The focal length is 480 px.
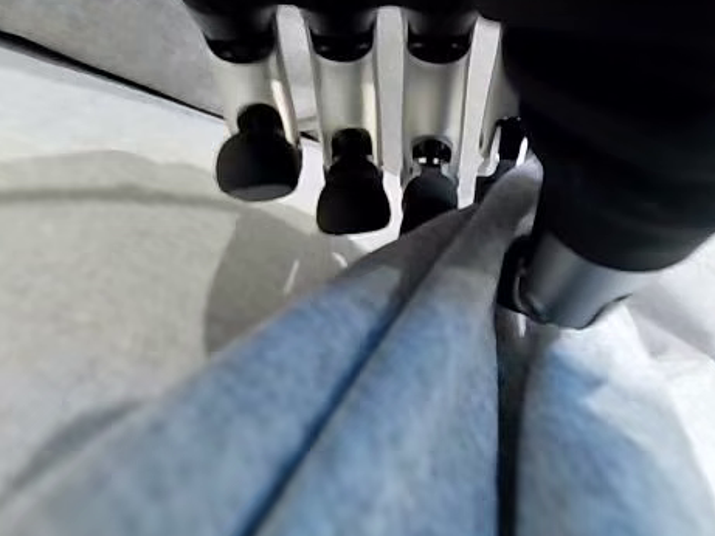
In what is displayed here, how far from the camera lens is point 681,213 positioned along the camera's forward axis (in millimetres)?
59

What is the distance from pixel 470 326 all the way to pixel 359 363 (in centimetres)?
2.0

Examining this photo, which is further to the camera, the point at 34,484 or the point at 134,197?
the point at 134,197

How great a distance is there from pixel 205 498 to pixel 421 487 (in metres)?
0.03

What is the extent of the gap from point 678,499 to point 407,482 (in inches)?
1.51

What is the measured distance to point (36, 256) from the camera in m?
0.11

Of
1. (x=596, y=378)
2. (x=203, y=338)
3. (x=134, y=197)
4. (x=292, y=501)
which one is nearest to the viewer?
(x=292, y=501)

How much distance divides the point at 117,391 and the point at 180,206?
0.07 m

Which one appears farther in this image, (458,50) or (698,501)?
(458,50)

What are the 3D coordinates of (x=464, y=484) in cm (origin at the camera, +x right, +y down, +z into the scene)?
(1.4, 2.9, 6.5)

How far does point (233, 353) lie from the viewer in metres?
0.08

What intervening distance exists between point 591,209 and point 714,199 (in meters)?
0.01

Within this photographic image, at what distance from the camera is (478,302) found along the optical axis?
0.282ft

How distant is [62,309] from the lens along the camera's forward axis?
0.329ft

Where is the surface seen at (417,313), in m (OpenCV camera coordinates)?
(0.010, 0.008, 0.081)

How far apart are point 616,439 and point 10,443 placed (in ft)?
0.29

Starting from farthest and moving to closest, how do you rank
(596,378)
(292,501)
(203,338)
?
(203,338)
(596,378)
(292,501)

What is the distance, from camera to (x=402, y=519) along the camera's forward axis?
0.193ft

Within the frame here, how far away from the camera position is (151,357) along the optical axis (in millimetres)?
99

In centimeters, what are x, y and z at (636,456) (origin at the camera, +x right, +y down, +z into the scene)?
(4.2, 2.8, 6.9)

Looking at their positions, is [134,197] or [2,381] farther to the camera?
[134,197]

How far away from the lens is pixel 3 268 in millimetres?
102

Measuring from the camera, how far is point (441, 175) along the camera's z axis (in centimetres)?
13.7
